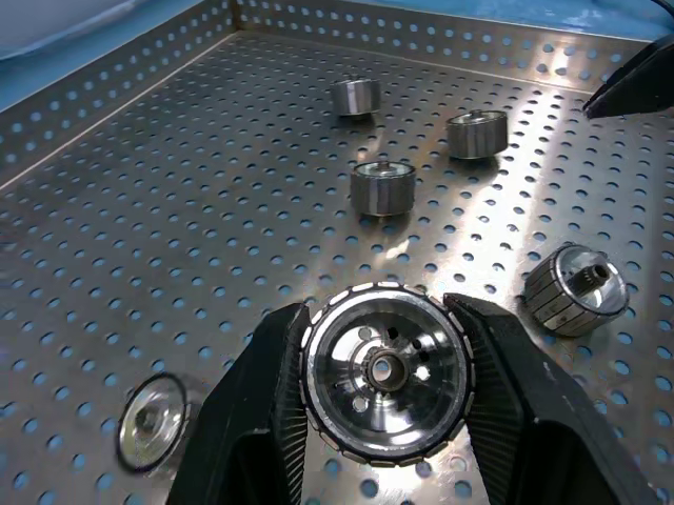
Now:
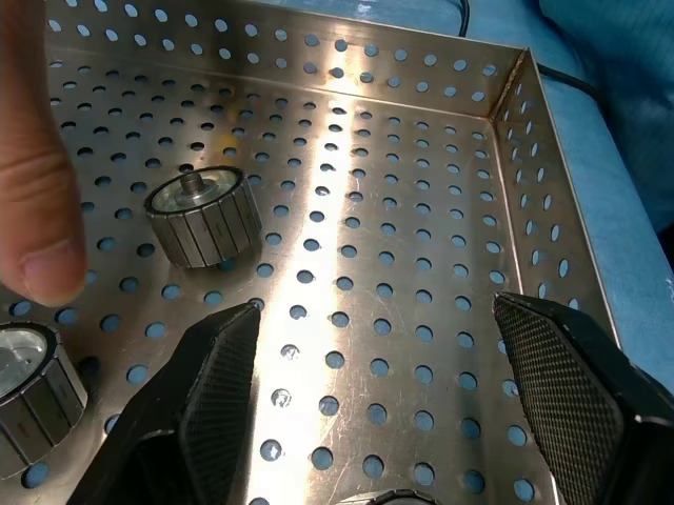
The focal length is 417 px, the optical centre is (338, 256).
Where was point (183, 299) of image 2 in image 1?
[456, 182]
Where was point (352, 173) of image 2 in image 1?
[561, 141]
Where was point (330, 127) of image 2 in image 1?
[549, 116]
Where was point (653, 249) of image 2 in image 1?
out of view
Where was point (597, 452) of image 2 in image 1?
on the gripper
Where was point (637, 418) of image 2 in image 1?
on the gripper
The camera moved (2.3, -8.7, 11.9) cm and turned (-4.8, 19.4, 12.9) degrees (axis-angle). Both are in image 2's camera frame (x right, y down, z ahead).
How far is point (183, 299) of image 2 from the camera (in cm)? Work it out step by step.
Match in image 1: (456, 182)
Lens distortion: small
Without the rotation = (456, 182) rotated by (4.8, -19.4, -12.9) degrees = (291, 139)
Shift in y = 139 - 299 = -160 px
Pixels from centre = 139 - 256 = -117 px
Depth = (focal length * move down - pixels from centre * move ahead) / shift = (417 * (-8.7) - (-117) * 11.9) / (-160) = (-3627.9 - (-1392.3)) / (-160) = -2235.6 / (-160) = 14.0 cm
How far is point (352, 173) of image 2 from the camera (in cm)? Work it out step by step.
Match in image 1: (561, 141)
Lens distortion: small
Without the rotation = (561, 141) rotated by (4.8, -19.4, -12.9) degrees = (375, 87)
Shift in y = 87 - 173 = -86 px
Pixels from centre = 87 - 256 = -169 px
Depth = (focal length * move down - pixels from centre * move ahead) / shift = (417 * (-8.7) - (-169) * 11.9) / (-86) = (-3627.9 - (-2011.1)) / (-86) = -1616.8 / (-86) = 18.8 cm
